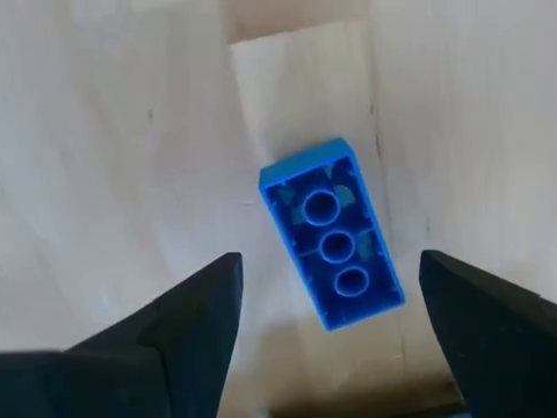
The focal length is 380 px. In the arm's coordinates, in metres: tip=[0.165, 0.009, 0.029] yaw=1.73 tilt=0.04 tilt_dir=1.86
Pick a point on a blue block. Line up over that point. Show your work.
Blue block: pixel (312, 187)
Where the gripper would land: (319, 230)
Offset right in the picture ~ -0.003 m
Offset up in the picture ~ 0.016 m
Picture right, in the arm's axes = (cos(yaw), sin(yaw)) = (cos(1.73), sin(1.73)) = (-0.159, 0.987)
Picture up, in the arm's axes = (-sin(yaw), cos(yaw)) = (-0.987, -0.159)
Move = offset right * picture right + offset up * picture up = -0.003 * (-0.159, 0.987) + 0.016 * (-0.987, -0.159) = (-0.015, -0.006) m
New position = tip + move = (0.165, 0.009) + (-0.015, -0.006) = (0.150, 0.003) m
Distance to move = sqrt((-0.015)**2 + (-0.006)**2) = 0.016 m
Lined up already (within 0.02 m)? 0.016 < 0.02, so yes
